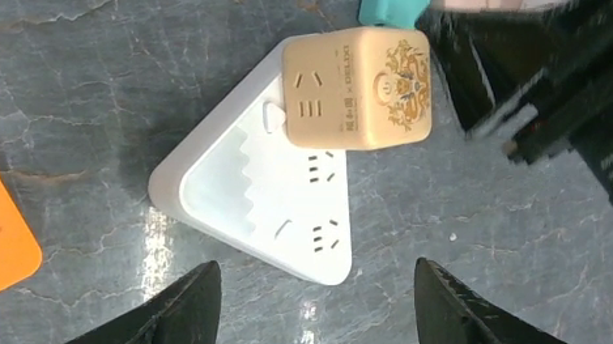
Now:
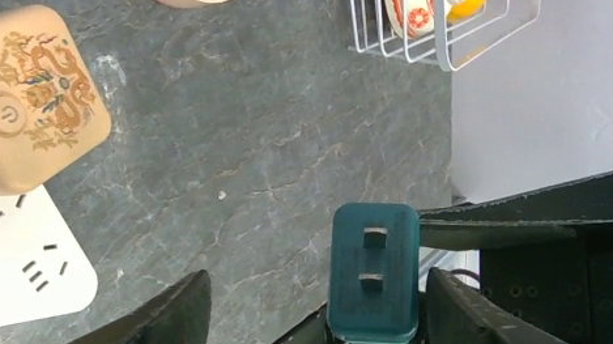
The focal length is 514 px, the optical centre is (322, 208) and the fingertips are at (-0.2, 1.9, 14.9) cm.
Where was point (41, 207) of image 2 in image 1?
[338, 187]
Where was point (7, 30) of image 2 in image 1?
[401, 37]
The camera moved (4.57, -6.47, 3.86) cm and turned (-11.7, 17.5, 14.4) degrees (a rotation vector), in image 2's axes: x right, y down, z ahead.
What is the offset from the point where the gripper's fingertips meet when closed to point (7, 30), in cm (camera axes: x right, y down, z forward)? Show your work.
Match in image 1: (401, 37)
Lens distortion: small
With the camera's turn undone = (401, 37) rotated by (11.7, -17.5, -14.4) degrees = (179, -89)
Shift in x = 179 - 7 = 172 px
Pixels from centre = 179 - 322 = -143 px
Depth = (focal length * move right - pixels from centre * move ahead) / shift = (514 * 4.57 - (-143) * 3.86) / 172 = (2348.98 - (-551.98)) / 172 = 2900.96 / 172 = 16.9 cm
Right of the camera: about -10.5 cm
Down from the camera: about -5.9 cm
Offset = (right, down, depth) - fingertips = (-10.5, -5.9, 16.9) - (-0.2, 1.9, 14.9) = (-10.3, -7.8, 2.0) cm
Would closing now pinch that exact spot? no
